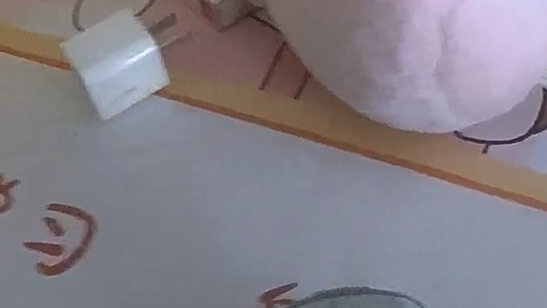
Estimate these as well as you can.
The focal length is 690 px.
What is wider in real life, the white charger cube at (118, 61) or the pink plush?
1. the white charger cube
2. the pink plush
2
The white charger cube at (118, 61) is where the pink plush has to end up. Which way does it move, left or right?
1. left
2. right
1
